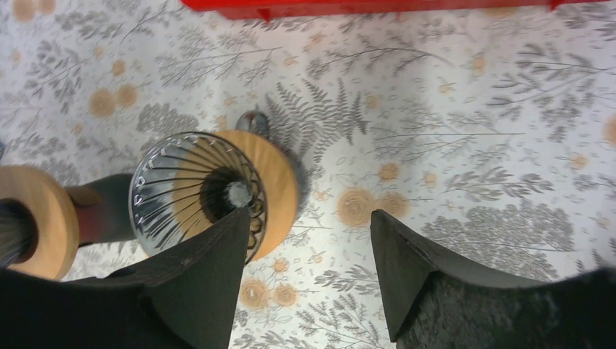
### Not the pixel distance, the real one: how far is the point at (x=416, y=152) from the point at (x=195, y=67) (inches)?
11.3 in

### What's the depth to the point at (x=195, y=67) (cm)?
39.2 cm

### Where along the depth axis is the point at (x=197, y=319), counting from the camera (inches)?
3.3 in

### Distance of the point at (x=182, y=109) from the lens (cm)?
39.9 cm

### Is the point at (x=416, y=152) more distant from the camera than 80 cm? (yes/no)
No

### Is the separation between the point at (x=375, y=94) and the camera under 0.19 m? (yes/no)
No

